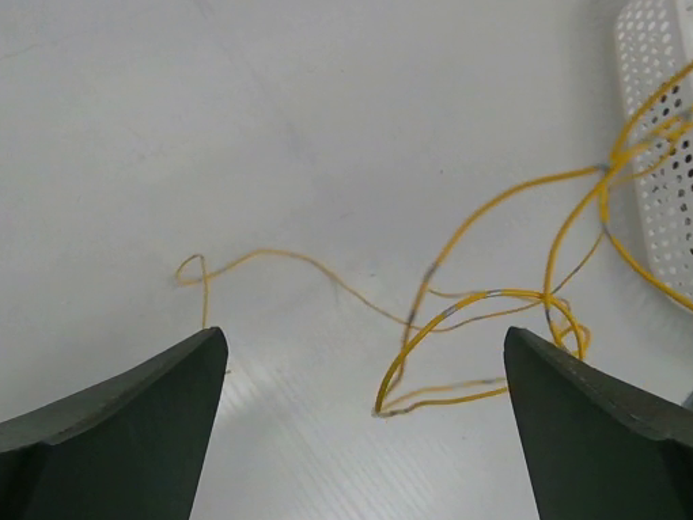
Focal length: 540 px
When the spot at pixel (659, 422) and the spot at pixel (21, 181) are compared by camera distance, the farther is the spot at pixel (21, 181).
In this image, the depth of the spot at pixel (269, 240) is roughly 33.0 cm.
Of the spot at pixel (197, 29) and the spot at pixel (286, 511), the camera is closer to the spot at pixel (286, 511).
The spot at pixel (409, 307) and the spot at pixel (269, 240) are 10.2 cm apart.
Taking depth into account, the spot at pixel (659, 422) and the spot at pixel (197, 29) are 35.7 cm apart.
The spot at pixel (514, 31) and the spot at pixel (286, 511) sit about 41.4 cm from each other.
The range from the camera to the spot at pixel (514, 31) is 45.2 cm.
